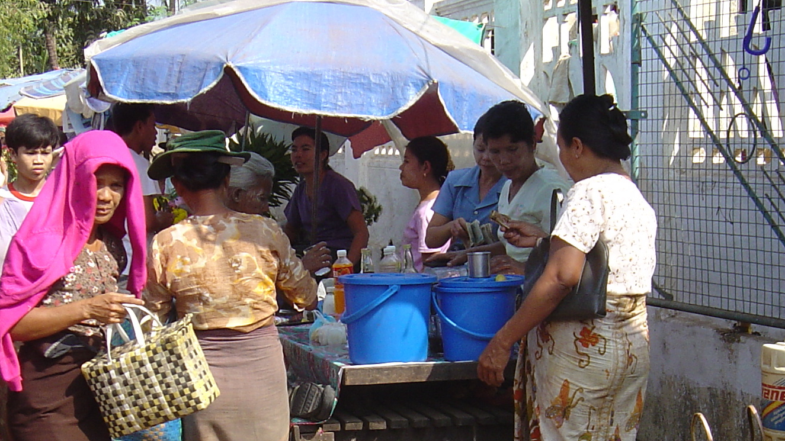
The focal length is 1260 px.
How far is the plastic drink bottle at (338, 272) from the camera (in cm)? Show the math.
Endpoints: (345, 249), (337, 318)
True size ~ 36.9 cm
Apparent size = sqrt((345 - 337)**2 + (318 - 249)**2) = 69 px
Distance from the camera = focal length * true size / apparent size = 1260 * 36.9 / 69 = 673.8 cm
